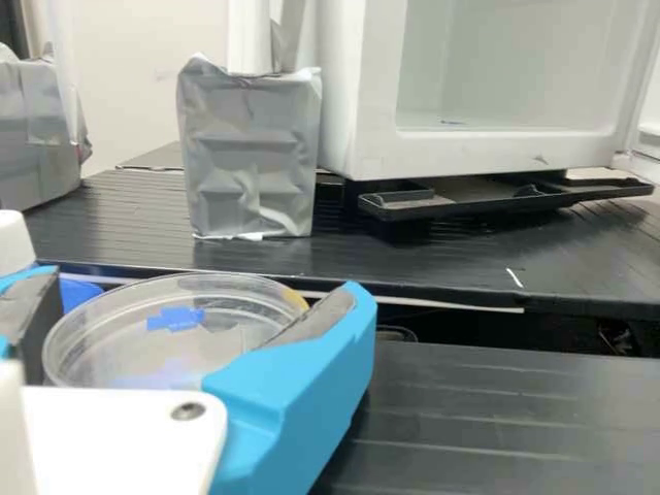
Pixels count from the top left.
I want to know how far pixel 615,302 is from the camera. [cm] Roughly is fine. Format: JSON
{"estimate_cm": 26}
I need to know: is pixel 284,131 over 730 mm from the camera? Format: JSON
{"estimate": false}
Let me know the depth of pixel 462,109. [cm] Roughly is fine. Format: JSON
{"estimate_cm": 63}
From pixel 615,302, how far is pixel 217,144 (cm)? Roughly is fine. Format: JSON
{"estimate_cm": 26}
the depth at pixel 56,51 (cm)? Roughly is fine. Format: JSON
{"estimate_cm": 31}
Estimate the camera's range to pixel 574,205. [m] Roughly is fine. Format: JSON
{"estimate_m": 0.44}
